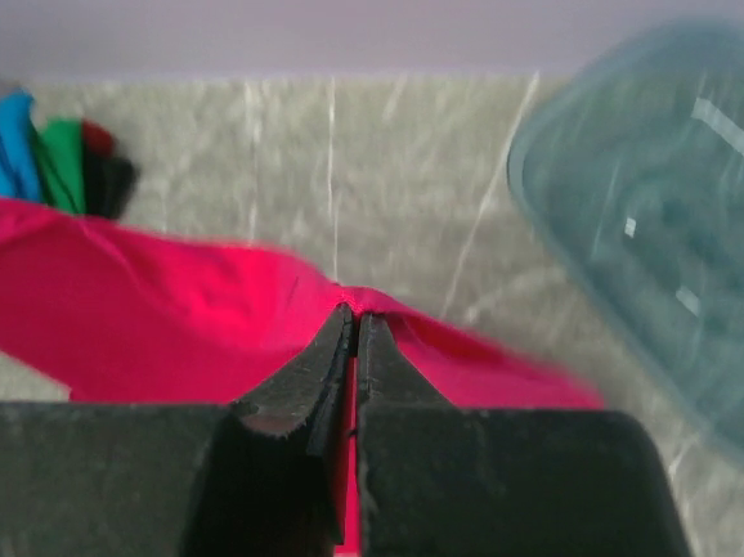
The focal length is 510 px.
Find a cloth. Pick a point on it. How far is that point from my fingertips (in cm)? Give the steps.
Where the fingertips would meet: pixel (358, 314), depth ≈ 14.9 cm
Cloth: pixel (59, 144), depth ≈ 61.5 cm
Ahead = object depth − fingertip depth = 61.5 − 14.9 = 46.6 cm
Right of the fingertips ≈ -38.3 cm
Down from the fingertips ≈ -15.0 cm
Straight-line distance = √(ahead² + right² + down²) = √(46.6² + (-38.3)² + (-15.0)²) = 62.2 cm
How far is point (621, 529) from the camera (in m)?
0.029
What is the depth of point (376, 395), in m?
0.080
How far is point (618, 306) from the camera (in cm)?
47.5
